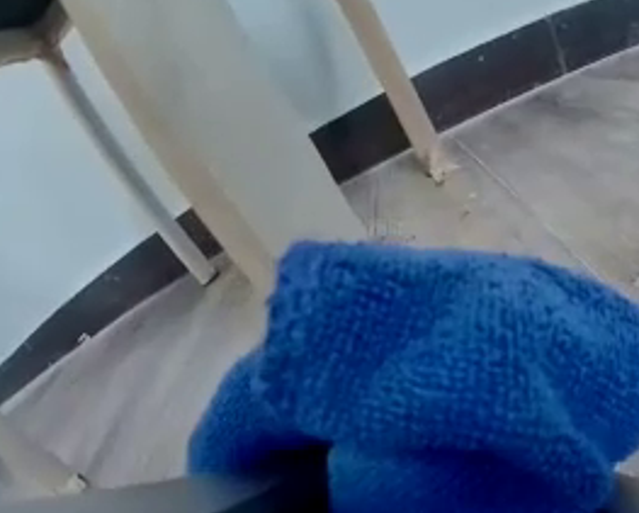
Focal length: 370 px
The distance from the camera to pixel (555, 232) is 176 millimetres.
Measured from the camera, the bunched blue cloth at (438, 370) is 56 millimetres away.
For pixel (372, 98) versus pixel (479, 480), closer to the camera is pixel (479, 480).
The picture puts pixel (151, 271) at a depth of 675 millimetres.
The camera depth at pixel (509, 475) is 52 millimetres.
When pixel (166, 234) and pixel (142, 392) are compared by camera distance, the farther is pixel (166, 234).
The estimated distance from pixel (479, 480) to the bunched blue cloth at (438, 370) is 23 millimetres.
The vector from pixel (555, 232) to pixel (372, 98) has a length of 382 millimetres.
